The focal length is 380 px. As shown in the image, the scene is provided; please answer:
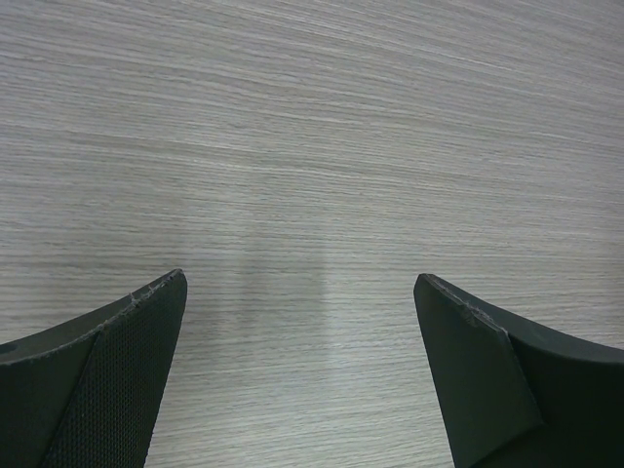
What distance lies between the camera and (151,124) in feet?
0.701

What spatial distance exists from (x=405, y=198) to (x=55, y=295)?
0.699 ft

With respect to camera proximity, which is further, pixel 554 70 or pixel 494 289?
pixel 554 70

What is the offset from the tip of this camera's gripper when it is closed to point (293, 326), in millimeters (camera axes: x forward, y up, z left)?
(78, -35, 8)

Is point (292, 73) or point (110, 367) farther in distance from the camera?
point (292, 73)

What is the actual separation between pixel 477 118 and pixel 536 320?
162 mm

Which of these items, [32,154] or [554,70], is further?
[554,70]

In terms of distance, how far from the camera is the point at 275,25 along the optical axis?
247mm

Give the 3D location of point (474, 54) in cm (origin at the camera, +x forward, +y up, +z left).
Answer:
(30.2, 14.5, -12.8)

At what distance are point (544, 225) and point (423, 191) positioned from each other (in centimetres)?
11.5

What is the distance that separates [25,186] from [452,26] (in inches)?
12.18

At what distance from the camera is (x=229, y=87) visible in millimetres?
231

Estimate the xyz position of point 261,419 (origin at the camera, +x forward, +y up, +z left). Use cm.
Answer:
(21.4, -10.3, 2.9)

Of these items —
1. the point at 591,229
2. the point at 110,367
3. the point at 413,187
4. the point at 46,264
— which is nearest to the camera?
the point at 110,367

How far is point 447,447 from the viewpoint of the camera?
9.88 inches

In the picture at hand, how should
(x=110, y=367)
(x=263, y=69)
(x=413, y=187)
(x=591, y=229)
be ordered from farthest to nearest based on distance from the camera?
(x=591, y=229), (x=413, y=187), (x=263, y=69), (x=110, y=367)

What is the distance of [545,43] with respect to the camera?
0.331 metres

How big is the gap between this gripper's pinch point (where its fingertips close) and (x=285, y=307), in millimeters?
82

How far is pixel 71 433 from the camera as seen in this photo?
7.6cm

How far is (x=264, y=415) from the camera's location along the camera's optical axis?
0.215 m

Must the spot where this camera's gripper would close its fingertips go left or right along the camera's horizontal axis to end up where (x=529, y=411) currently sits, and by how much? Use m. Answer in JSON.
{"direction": "right", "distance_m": 0.047}

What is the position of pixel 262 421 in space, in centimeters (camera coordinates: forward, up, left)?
(21.4, -10.4, 2.8)

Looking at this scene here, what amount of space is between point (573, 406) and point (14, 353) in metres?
0.102

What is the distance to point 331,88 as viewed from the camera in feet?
0.836

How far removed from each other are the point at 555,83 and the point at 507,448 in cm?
34.7

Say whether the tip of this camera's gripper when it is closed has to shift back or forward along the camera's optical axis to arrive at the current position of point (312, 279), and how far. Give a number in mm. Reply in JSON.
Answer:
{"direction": "forward", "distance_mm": 85}

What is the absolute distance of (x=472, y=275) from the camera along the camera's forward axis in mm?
274
